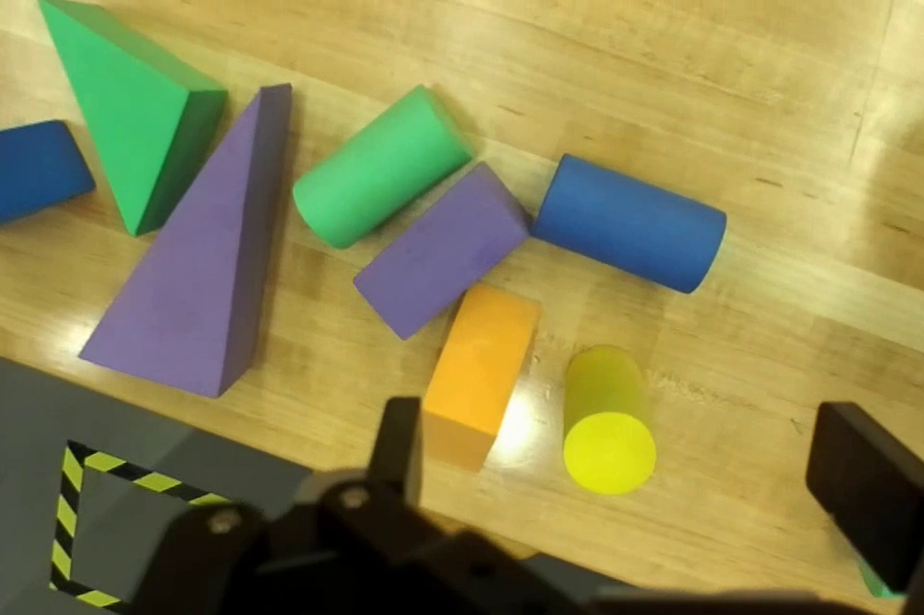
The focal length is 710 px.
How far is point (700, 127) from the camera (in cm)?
31.3
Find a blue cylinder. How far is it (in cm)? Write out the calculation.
Pixel: (629, 222)
Edges: (546, 192), (716, 257)
Span in pixels = √((716 − 546)² + (257 − 192)²) = 182 px
Actual span ≈ 7.2 cm
Depth = focal length × actual span / span in pixels = 710 × 7.2 / 182 = 28.1 cm
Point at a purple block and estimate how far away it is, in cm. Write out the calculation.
Pixel: (443, 250)
Edges: (377, 312), (509, 193)
Span in pixels = √((509 − 377)² + (312 − 193)²) = 178 px
Actual span ≈ 8.0 cm
Depth = focal length × actual span / span in pixels = 710 × 8.0 / 178 = 31.9 cm
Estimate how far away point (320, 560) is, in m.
0.109
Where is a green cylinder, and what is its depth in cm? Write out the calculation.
Pixel: (383, 168)
Edges: (307, 224), (451, 118)
Span in pixels = √((451 − 307)² + (224 − 118)²) = 179 px
Actual span ≈ 7.8 cm
Depth = focal length × actual span / span in pixels = 710 × 7.8 / 179 = 30.9 cm
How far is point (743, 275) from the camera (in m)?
0.330
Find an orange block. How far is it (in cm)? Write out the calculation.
Pixel: (481, 365)
Edges: (441, 464), (509, 291)
Span in pixels = √((509 − 441)² + (464 − 291)²) = 186 px
Actual span ≈ 9.2 cm
Depth = focal length × actual span / span in pixels = 710 × 9.2 / 186 = 35.1 cm
